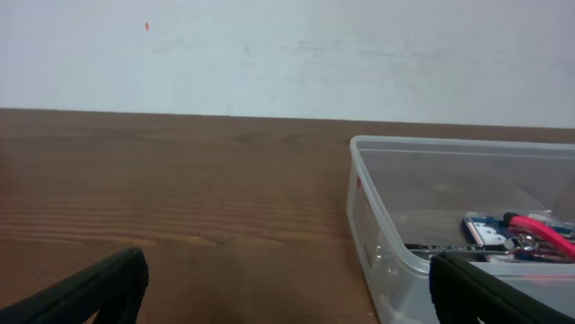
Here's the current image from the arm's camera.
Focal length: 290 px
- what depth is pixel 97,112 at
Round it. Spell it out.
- fifty-eight centimetres
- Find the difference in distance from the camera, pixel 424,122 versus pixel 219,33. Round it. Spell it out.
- ten centimetres
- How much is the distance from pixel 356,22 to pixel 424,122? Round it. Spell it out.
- twenty-six centimetres
